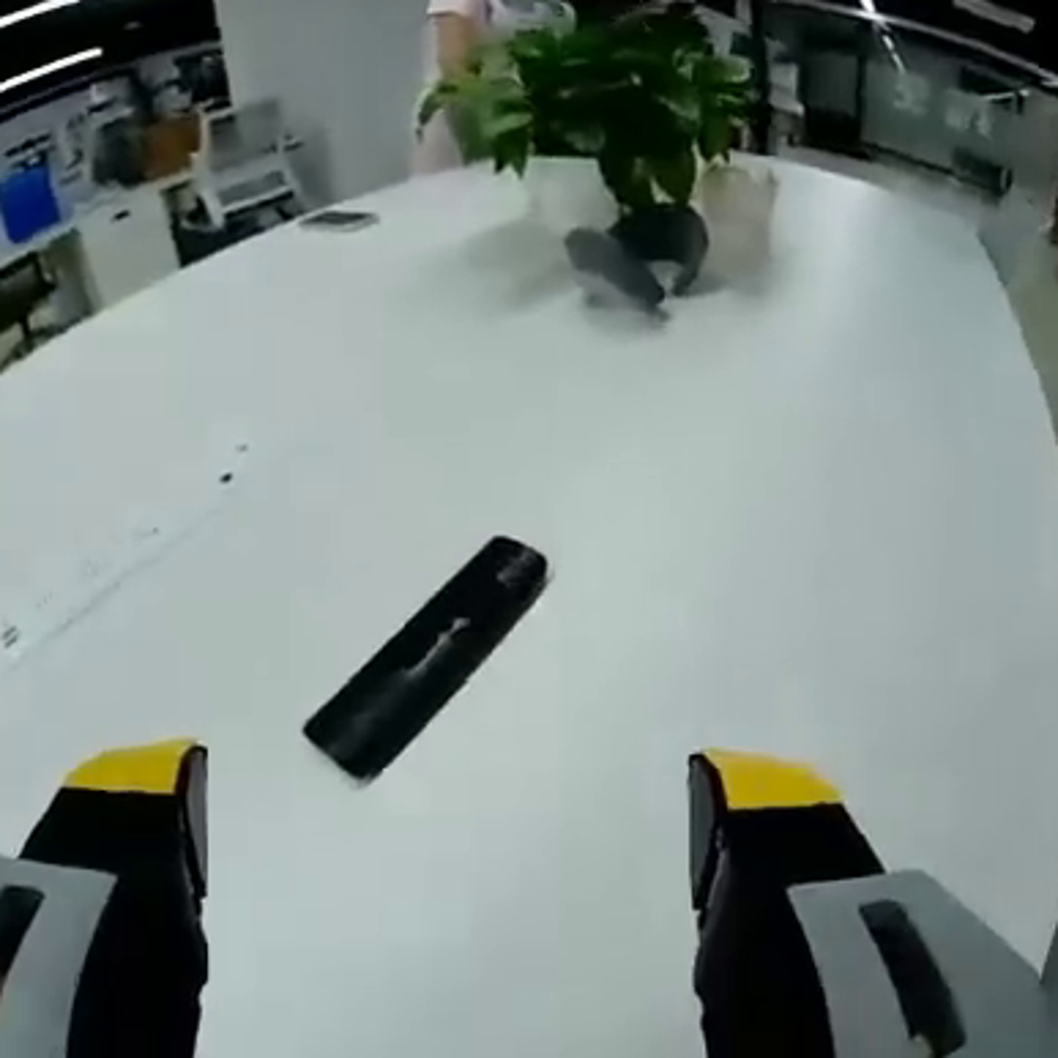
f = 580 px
The width across the remote control works out to 4.0 cm.
